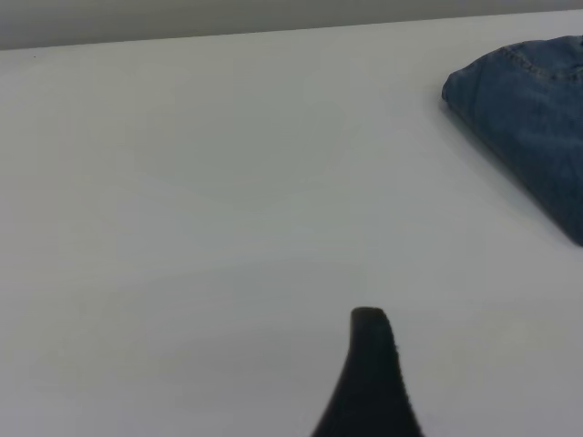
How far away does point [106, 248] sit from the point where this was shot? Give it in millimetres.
approximately 521 millimetres

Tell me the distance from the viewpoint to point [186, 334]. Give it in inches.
approximately 18.4 inches

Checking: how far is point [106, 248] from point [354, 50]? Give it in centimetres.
approximately 39.6 centimetres

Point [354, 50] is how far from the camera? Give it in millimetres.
approximately 708 millimetres

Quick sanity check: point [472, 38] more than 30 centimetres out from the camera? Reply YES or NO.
YES

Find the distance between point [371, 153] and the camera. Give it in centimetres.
approximately 59.4 centimetres

